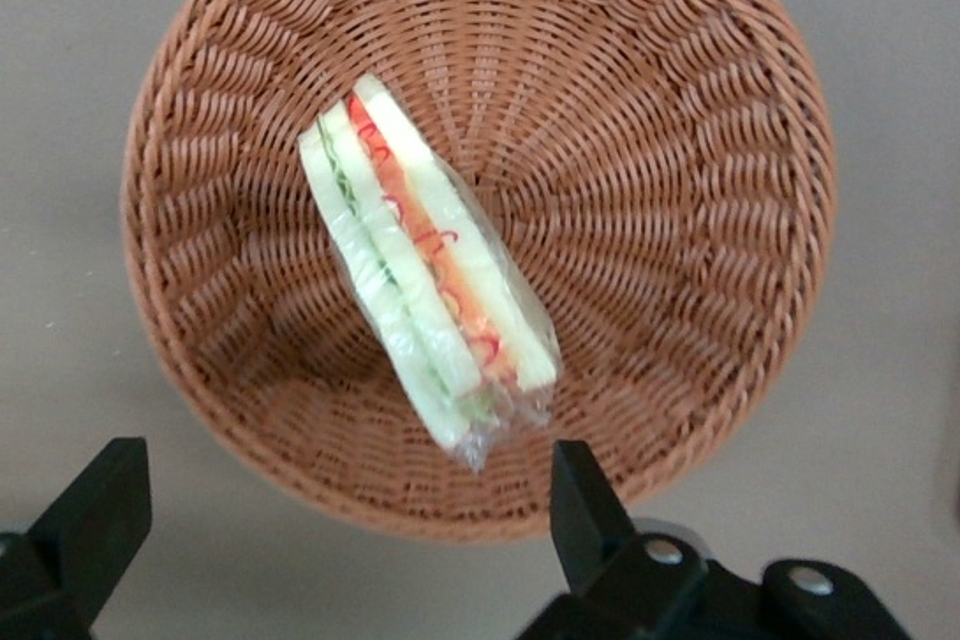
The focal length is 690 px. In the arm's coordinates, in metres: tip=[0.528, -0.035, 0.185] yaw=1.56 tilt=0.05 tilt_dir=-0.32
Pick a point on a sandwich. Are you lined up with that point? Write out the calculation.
Sandwich: at (423, 268)
Spot straight below the gripper: (372, 338)
Error right in the image ≈ 0.017 m
Error up in the image ≈ 0.024 m
Image right, in the arm's axes = (cos(yaw), sin(yaw)) = (cos(1.56), sin(1.56)) = (0.011, 1.000)
Image up, in the arm's axes = (-sin(yaw), cos(yaw)) = (-1.000, 0.011)
Move = error right × image right + error up × image up = 0.017 × (0.011, 1.000) + 0.024 × (-1.000, 0.011) = (-0.024, 0.017) m
New position = tip + move = (0.528, -0.035) + (-0.024, 0.017) = (0.504, -0.018) m
Distance to move = √((-0.024)² + 0.017²) = 0.029 m
Lined up (within 0.02 m)? 0.029 ≥ 0.02, so no
